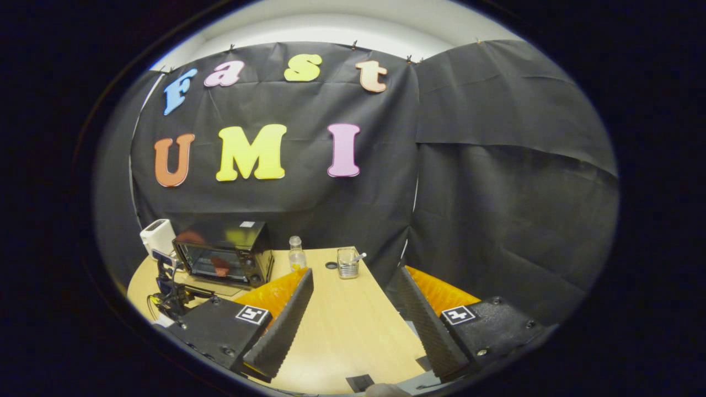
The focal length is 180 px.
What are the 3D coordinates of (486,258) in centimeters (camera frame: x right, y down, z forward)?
(57.8, 27.0, 56.9)

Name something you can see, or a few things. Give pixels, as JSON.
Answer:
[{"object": "oven", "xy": [223, 251]}]

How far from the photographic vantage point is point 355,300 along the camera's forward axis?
48.7cm

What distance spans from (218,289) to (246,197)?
51.3 centimetres

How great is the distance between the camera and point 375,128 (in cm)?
85.2

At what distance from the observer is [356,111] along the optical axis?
0.816m

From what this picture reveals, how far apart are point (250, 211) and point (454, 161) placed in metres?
1.032

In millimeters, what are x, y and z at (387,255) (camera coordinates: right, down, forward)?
(220, 377, 1075)

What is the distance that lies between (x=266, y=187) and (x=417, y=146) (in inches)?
34.03

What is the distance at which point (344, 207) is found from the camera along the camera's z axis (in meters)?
0.916

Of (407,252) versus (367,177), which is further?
(407,252)

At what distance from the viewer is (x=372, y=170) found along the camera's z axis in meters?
0.921

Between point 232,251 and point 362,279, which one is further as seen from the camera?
point 362,279

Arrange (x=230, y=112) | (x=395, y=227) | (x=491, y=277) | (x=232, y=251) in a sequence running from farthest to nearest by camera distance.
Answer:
(x=395, y=227)
(x=230, y=112)
(x=491, y=277)
(x=232, y=251)

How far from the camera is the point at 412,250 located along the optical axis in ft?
3.369

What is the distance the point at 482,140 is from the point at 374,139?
548 millimetres

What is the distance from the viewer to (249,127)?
0.683 meters

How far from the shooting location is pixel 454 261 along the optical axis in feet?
2.411
